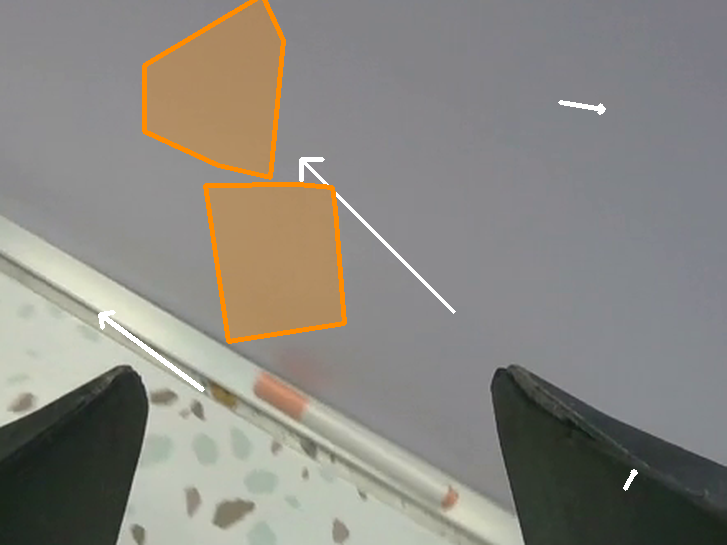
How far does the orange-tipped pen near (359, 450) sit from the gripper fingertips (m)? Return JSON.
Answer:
{"answer_m": 0.203}
